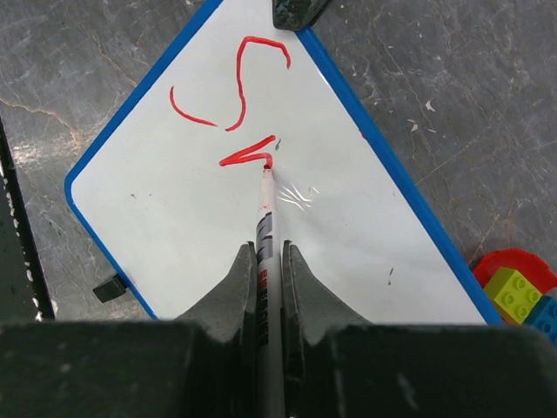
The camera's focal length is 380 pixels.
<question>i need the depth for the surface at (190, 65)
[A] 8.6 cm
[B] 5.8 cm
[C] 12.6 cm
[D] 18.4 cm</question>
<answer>[D] 18.4 cm</answer>
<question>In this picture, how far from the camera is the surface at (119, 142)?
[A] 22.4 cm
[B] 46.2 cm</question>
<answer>[A] 22.4 cm</answer>
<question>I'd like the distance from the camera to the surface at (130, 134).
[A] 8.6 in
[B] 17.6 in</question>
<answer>[A] 8.6 in</answer>
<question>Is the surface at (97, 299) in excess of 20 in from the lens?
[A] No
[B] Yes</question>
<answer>[A] No</answer>
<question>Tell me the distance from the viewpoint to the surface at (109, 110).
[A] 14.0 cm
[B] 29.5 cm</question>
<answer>[B] 29.5 cm</answer>
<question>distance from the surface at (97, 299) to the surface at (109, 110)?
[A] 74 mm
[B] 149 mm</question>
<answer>[B] 149 mm</answer>
